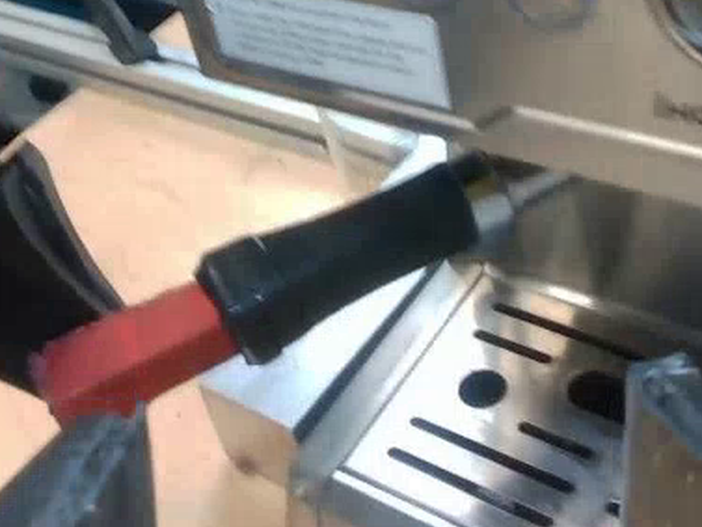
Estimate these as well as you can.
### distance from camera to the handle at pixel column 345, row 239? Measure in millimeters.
around 362 millimeters

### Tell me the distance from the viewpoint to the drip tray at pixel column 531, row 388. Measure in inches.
around 16.8 inches

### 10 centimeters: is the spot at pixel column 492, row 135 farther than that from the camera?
yes

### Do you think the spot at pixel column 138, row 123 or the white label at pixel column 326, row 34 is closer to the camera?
the white label at pixel column 326, row 34

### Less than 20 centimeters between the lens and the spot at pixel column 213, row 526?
no

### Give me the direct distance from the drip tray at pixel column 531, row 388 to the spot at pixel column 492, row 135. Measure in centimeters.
around 19.0 centimeters

